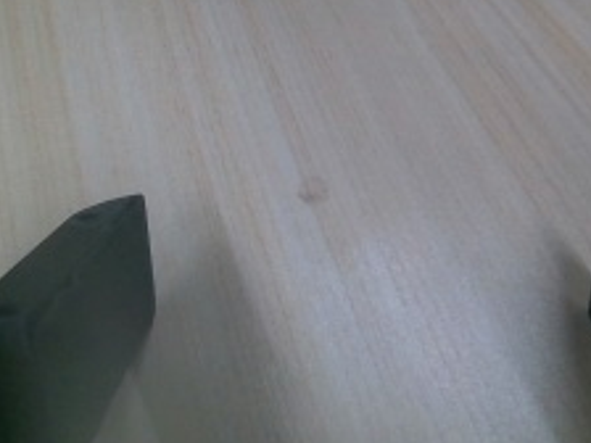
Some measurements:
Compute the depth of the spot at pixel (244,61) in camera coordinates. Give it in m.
0.130 metres.
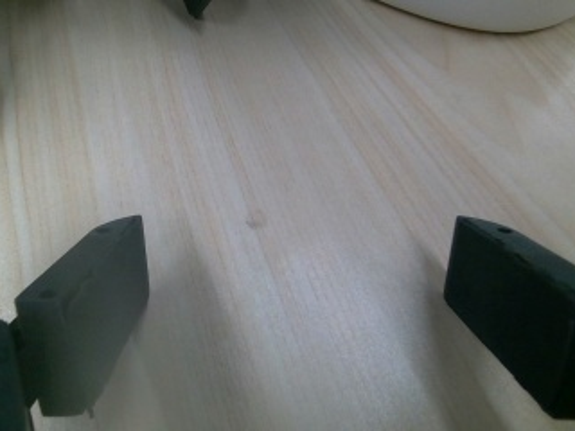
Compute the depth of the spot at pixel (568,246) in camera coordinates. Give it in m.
0.114 metres.
